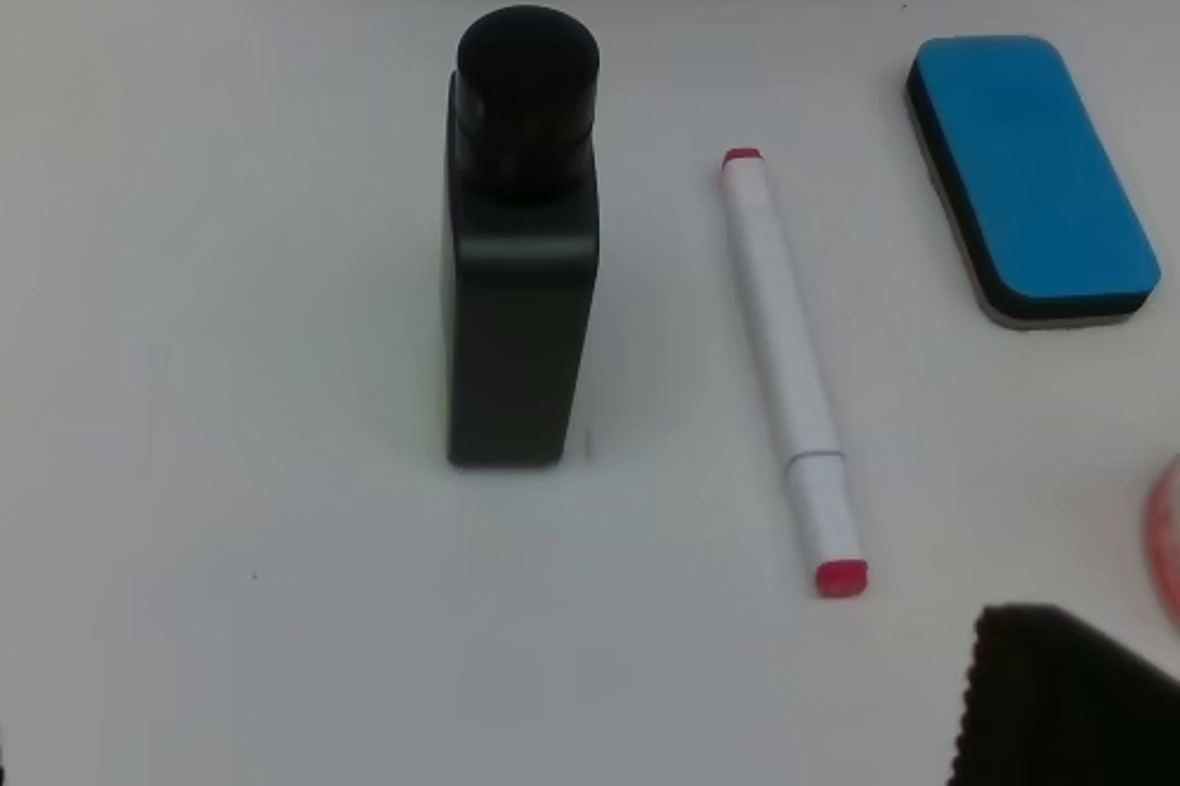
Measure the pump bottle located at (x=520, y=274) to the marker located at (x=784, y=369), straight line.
Approximately 4.9 in.

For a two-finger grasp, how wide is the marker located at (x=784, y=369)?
Approximately 0.7 in.

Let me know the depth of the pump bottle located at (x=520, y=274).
Approximately 13.1 in.

